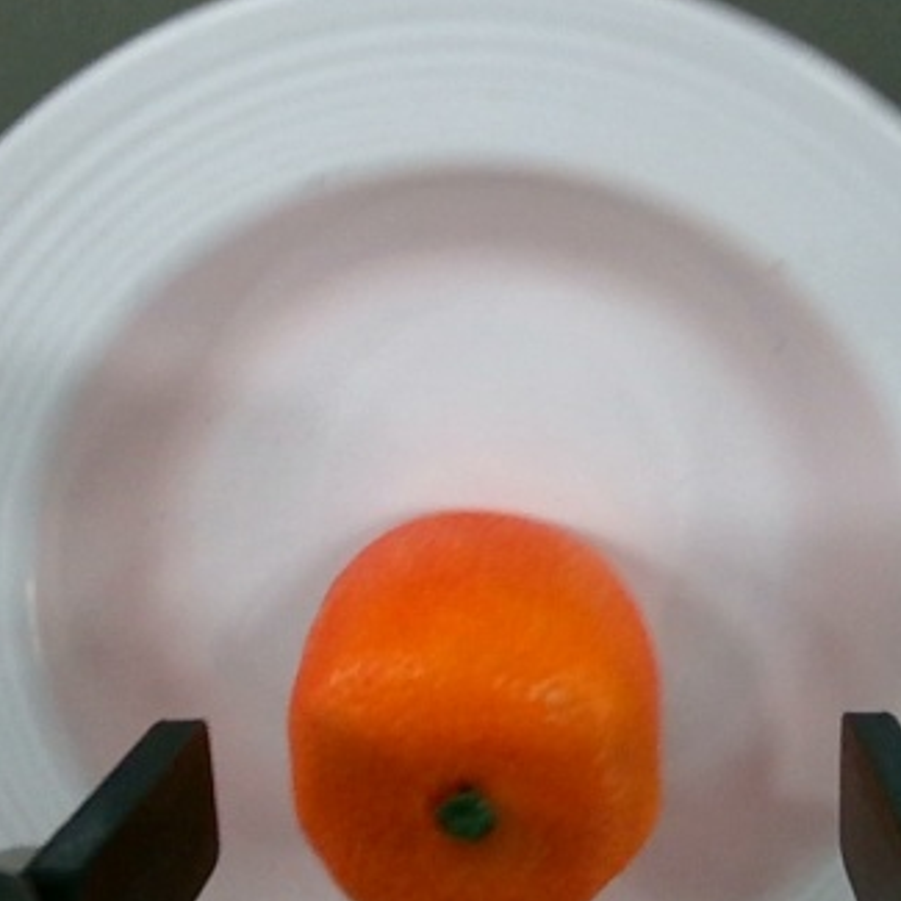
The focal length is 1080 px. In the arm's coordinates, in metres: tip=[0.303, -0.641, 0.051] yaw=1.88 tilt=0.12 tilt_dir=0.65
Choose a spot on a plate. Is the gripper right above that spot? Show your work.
Plate: at (467, 92)
Where the gripper would land: (531, 786)
Gap right in the picture ≈ -0.007 m
Gap up in the picture ≈ 0.105 m
Picture right, in the arm's axes = (cos(yaw), sin(yaw)) = (cos(1.88), sin(1.88)) = (-0.304, 0.953)
Picture up, in the arm's axes = (-sin(yaw), cos(yaw)) = (-0.953, -0.304)
Move = gap right × picture right + gap up × picture up = -0.007 × (-0.304, 0.953) + 0.105 × (-0.953, -0.304) = (-0.098, -0.039) m
New position = tip + move = (0.303, -0.641) + (-0.098, -0.039) = (0.205, -0.680) m
Length of the move = √((-0.098)² + (-0.039)²) = 0.105 m
Lined up (within 0.02 m)? 0.105 ≥ 0.02, so no
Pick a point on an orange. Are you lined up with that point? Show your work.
Orange: at (478, 722)
Where the gripper would land: (531, 786)
Gap right in the picture ≈ -0.007 m
Gap up in the picture ≈ 0.015 m
Picture right, in the arm's axes = (cos(yaw), sin(yaw)) = (cos(1.88), sin(1.88)) = (-0.304, 0.953)
Picture up, in the arm's axes = (-sin(yaw), cos(yaw)) = (-0.953, -0.304)
Move = gap right × picture right + gap up × picture up = -0.007 × (-0.304, 0.953) + 0.015 × (-0.953, -0.304) = (-0.012, -0.011) m
New position = tip + move = (0.303, -0.641) + (-0.012, -0.011) = (0.291, -0.652) m
Length of the move = √((-0.012)² + (-0.011)²) = 0.016 m
Lined up (within 0.02 m)? 0.016 < 0.02, so yes
